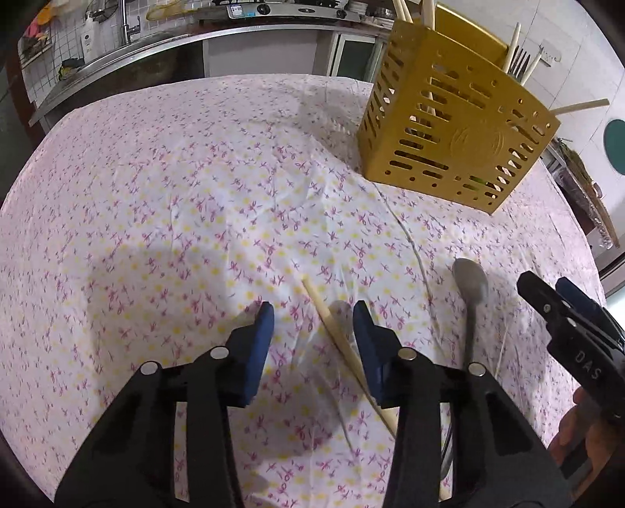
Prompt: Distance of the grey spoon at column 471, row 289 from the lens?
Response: 14.8 cm

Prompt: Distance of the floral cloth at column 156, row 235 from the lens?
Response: 13.1 cm

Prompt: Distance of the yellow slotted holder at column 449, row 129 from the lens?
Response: 13.5 cm

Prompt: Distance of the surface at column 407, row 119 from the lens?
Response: 13.6 cm

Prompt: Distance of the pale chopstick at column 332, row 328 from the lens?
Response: 12.3 cm

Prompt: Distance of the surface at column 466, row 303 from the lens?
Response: 14.2 cm

